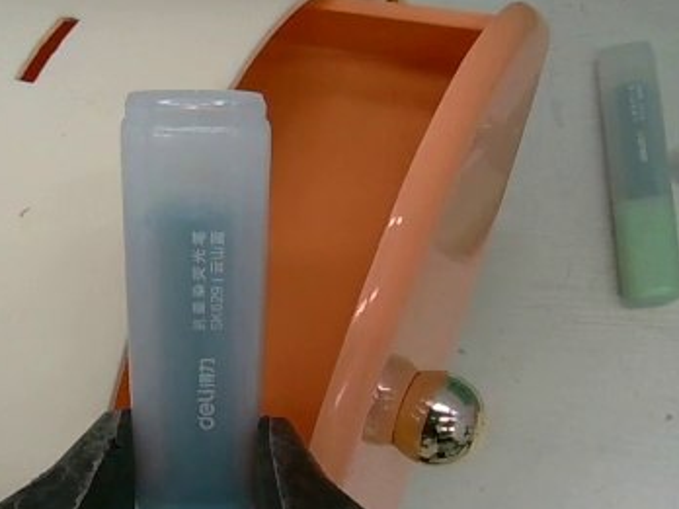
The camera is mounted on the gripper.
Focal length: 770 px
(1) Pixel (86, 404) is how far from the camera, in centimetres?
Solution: It's about 16.0 centimetres away.
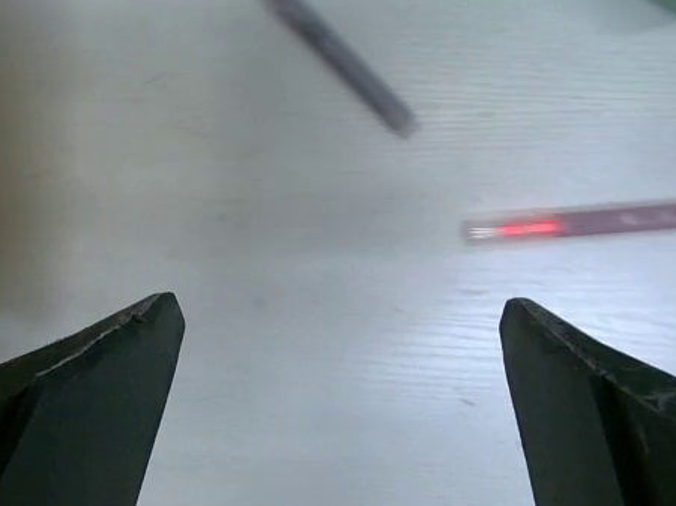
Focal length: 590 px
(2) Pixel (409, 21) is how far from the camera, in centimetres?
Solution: It's about 26.1 centimetres away.
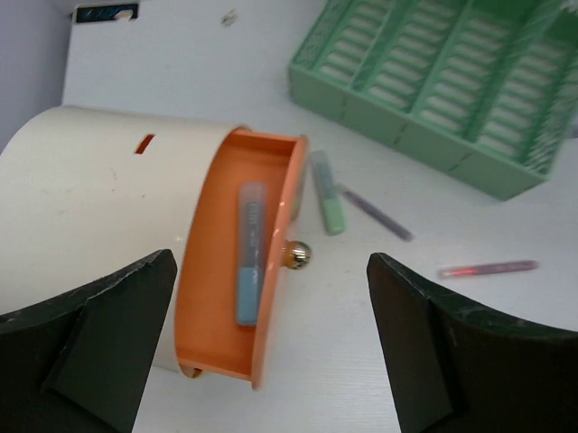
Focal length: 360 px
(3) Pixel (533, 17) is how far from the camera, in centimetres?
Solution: It's about 48.8 centimetres away.
